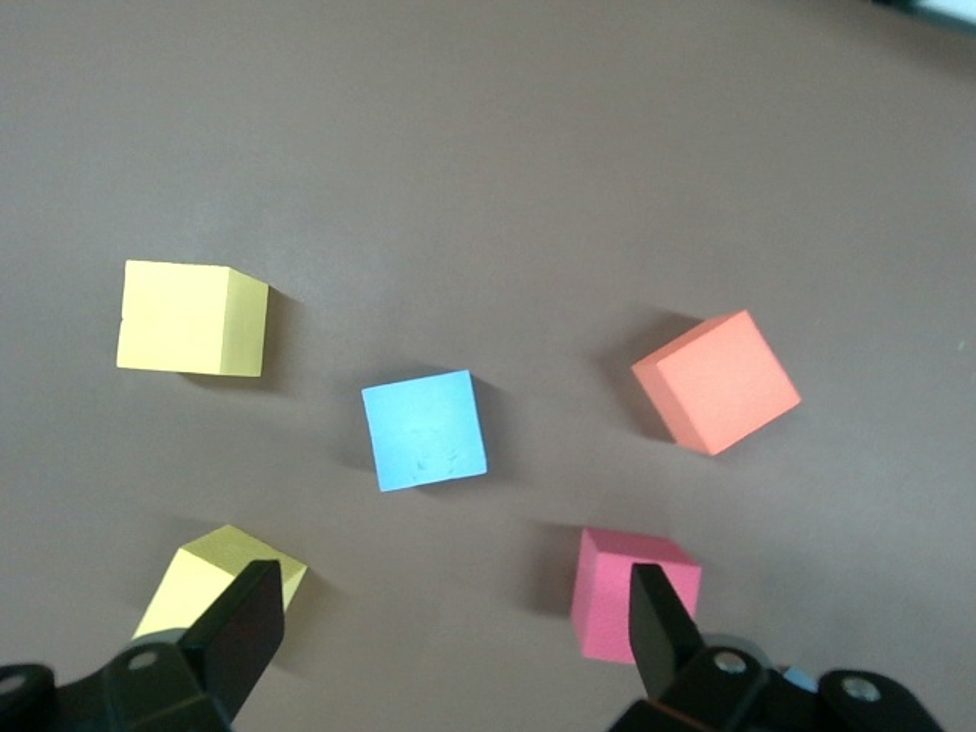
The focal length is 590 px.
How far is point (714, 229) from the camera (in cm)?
39.6
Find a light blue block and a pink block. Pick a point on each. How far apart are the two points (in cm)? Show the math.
Light blue block: at (424, 430), depth ≈ 33.1 cm
Pink block: at (607, 552), depth ≈ 33.6 cm
Offset across the image ≈ 12.5 cm
Depth offset = 33.6 − 33.1 = 0.5 cm
Distance = √(offset across the image² + depth offset²) = √(12.5² + 0.5²) = 12.5 cm
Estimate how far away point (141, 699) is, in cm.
9.3
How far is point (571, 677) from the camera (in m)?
0.389
